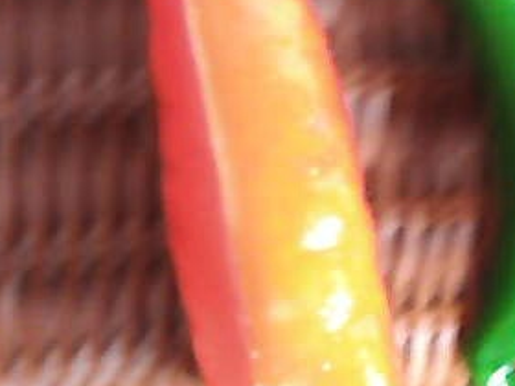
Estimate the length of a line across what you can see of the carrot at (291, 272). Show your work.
Physical size ≈ 2.6 cm
Edge pixels: (182, 292), (376, 258)
Size in the image = √((376 - 182)² + (292 - 258)²) = 197 px
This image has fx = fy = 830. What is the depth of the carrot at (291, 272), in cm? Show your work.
Distance from the camera = focal length · physical size / size in the image = 830 · 2.6 / 197 = 11.0 cm
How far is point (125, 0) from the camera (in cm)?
12.8
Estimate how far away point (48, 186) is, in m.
0.13
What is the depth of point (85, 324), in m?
0.14
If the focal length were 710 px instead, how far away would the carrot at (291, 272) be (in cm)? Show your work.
Distance from the camera = focal length · physical size / size in the image = 710 · 2.6 / 197 = 9.4 cm
